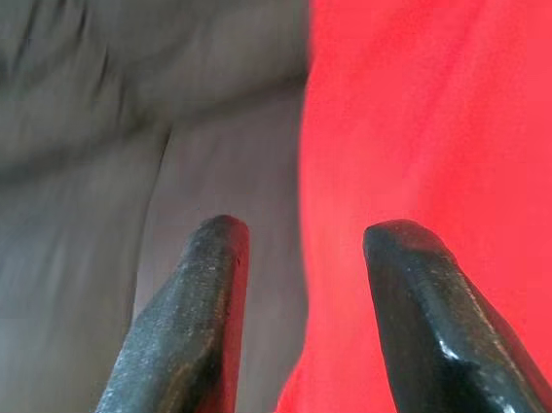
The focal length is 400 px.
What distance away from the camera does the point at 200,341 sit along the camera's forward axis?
0.188 feet

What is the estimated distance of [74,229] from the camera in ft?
1.533

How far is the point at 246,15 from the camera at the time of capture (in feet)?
1.460

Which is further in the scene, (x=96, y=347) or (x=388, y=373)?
(x=96, y=347)

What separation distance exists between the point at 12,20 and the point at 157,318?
1.821ft

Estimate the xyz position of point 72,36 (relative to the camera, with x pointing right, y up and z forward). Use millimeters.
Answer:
(-247, 207, 485)

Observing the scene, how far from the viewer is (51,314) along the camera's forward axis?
0.404 meters

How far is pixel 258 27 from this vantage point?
1.474 feet

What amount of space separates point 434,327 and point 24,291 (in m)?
0.478

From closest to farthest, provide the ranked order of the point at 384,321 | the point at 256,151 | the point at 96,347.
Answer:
the point at 384,321, the point at 96,347, the point at 256,151

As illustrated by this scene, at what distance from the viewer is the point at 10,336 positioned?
400 millimetres

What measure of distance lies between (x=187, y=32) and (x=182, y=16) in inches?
0.70

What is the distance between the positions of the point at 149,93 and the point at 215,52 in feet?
0.364

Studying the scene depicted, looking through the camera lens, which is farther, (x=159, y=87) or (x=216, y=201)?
(x=159, y=87)

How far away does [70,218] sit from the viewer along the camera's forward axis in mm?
482

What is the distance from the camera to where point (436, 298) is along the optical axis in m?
0.063

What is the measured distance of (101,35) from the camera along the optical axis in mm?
484

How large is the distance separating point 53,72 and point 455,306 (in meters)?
0.569

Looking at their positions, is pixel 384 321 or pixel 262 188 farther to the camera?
pixel 262 188

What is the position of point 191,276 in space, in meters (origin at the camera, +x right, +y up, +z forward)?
(-0.014, -0.012, 0.068)

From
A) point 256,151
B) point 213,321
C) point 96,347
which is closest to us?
point 213,321

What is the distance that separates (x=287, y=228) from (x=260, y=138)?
135mm

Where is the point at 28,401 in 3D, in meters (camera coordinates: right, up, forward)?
(-0.223, -0.176, 0.359)
